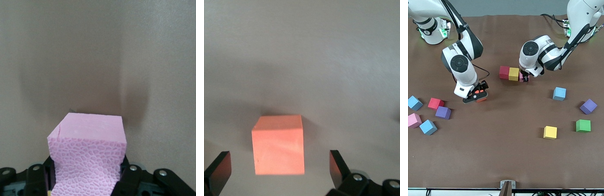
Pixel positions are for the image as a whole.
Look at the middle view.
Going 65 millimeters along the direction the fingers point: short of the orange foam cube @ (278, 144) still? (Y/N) N
